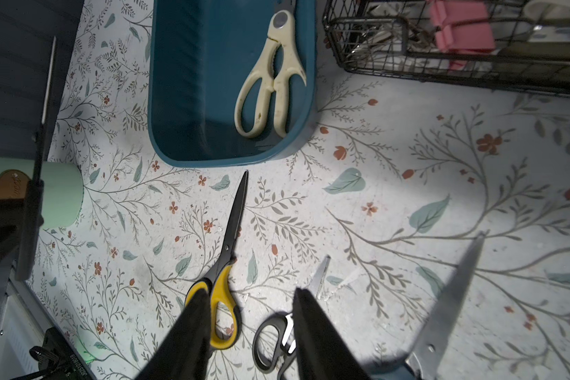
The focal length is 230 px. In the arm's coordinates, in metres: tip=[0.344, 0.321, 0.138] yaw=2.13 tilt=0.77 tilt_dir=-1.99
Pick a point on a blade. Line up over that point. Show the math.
Blade: at (429, 347)
Going straight down, the gripper lands at: (323, 251)
Gap right in the image ≈ 0.071 m
Gap up in the image ≈ -0.051 m
Image right, in the arm's axes = (cos(yaw), sin(yaw)) = (cos(2.13), sin(2.13)) = (-0.531, 0.848)
Image up, in the arm's axes = (-sin(yaw), cos(yaw)) = (-0.848, -0.531)
Move = gap right × image right + gap up × image up = 0.071 × (-0.531, 0.848) + (-0.051) × (-0.848, -0.531) = (0.006, 0.087) m
New position = tip + move = (0.344, 0.321) + (0.006, 0.087) = (0.350, 0.408) m
Length of the move = √(0.006² + 0.087²) = 0.087 m
Lined up before the move (within 0.02 m)? 0.087 ≥ 0.02, so no
